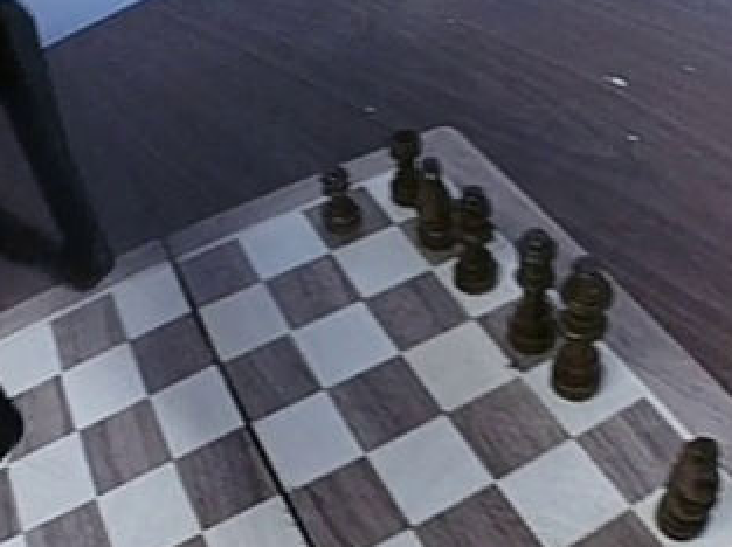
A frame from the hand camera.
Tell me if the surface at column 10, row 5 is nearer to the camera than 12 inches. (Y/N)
Y

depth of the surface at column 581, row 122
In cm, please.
40.4 centimeters

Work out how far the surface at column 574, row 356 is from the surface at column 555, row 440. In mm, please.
28 millimeters

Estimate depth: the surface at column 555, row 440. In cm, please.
24.4 centimeters

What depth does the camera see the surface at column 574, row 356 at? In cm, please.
24.3 centimeters

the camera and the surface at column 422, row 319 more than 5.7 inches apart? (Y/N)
Y

